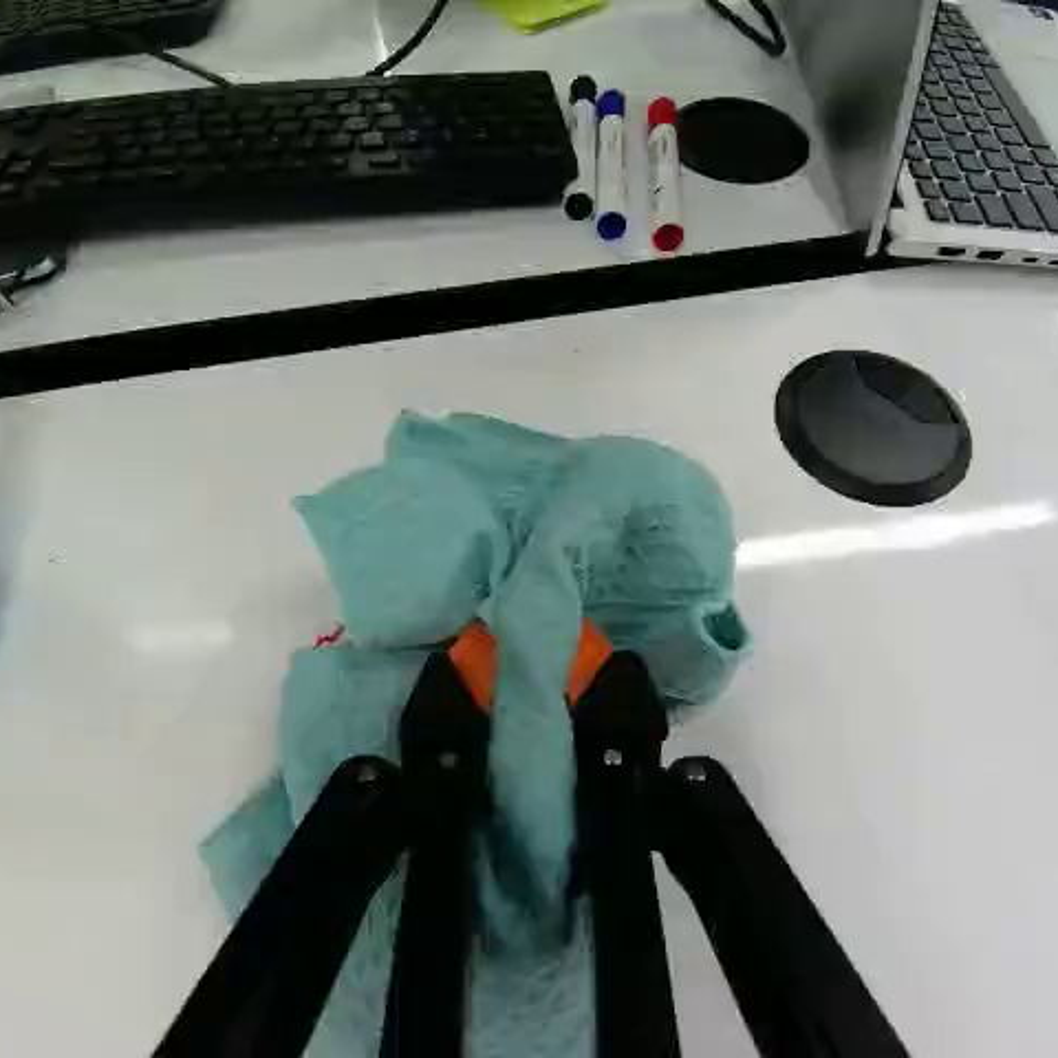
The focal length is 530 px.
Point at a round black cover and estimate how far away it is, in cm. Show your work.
Position in the image: (871, 426)
Endpoints: (779, 428), (968, 428)
Size in pixels = 968 − 779 = 189 px
Physical size ≈ 8.9 cm
Distance from the camera = focal length × physical size ÷ size in pixels = 530 × 8.9 ÷ 189 = 25.0 cm
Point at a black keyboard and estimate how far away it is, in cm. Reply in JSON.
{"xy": [245, 155], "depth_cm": 28.3}
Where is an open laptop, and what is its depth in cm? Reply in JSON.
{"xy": [1003, 144], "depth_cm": 31.4}
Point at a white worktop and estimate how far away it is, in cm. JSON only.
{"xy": [948, 838], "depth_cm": 18.3}
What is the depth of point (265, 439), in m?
0.252
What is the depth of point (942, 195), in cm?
29.2
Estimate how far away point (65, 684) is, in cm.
20.7
